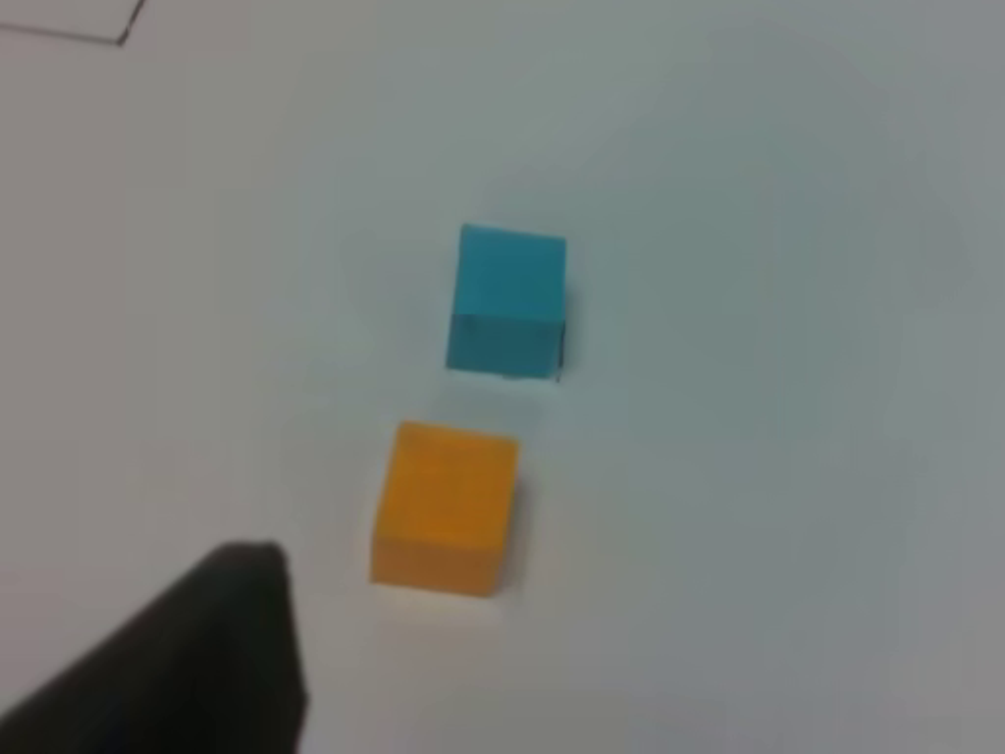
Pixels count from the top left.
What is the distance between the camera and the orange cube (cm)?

37.4

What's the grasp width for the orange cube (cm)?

4.2

